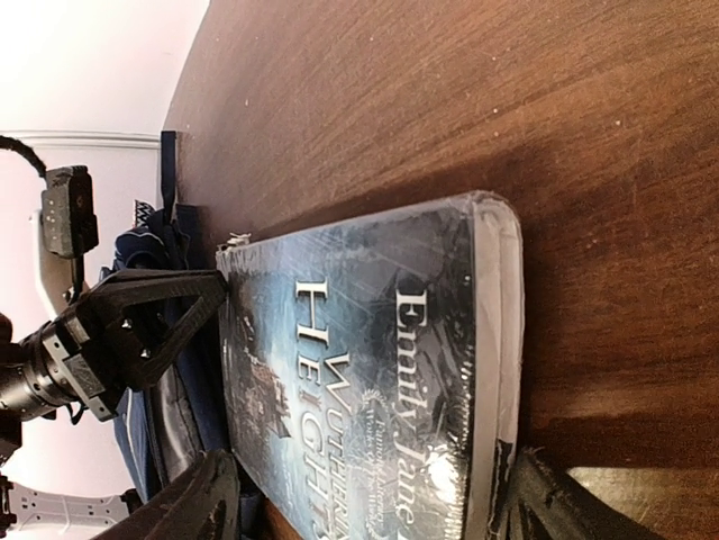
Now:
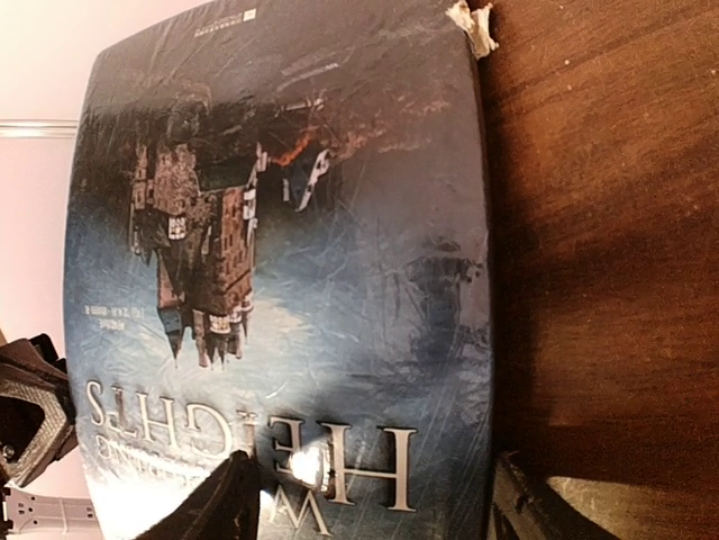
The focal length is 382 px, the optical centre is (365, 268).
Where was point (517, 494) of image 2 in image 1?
on the gripper
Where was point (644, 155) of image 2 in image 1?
[553, 195]
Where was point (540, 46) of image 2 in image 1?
[473, 94]
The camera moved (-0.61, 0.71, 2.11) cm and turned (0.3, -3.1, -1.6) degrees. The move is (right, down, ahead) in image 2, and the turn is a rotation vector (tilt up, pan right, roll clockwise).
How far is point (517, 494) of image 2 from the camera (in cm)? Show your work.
Match in image 1: it moves with the camera, so can't triangulate
Depth by eye: about 6.9 cm
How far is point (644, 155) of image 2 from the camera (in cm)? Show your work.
Match in image 1: (553, 195)
Lens distortion: too large to triangulate
Depth by eye: about 6.2 cm
